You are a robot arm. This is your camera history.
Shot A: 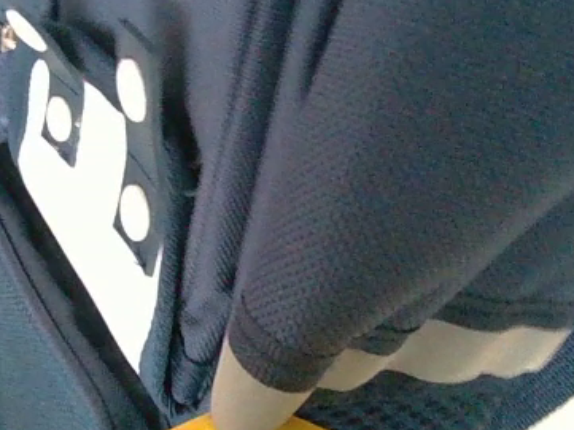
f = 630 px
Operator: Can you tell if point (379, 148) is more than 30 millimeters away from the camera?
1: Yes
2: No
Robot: 1
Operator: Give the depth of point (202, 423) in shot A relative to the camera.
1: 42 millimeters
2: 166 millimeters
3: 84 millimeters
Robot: 3
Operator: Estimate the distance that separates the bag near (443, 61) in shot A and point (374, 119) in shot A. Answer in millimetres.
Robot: 8 millimeters
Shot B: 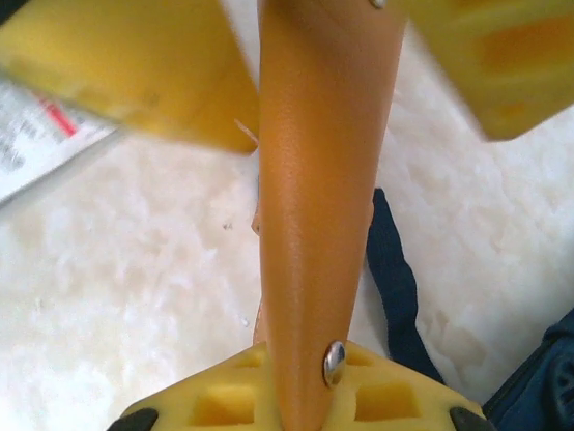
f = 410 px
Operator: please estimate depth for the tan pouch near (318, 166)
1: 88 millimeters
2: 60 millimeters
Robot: 2
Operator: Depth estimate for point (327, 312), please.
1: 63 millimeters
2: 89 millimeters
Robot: 1
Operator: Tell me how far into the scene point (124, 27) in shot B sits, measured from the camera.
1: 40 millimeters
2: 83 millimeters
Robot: 2
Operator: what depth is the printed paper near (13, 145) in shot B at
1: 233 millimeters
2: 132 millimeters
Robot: 1
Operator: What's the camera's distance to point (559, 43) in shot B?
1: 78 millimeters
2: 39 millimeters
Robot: 2
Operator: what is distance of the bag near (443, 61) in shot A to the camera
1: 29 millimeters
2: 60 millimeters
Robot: 2
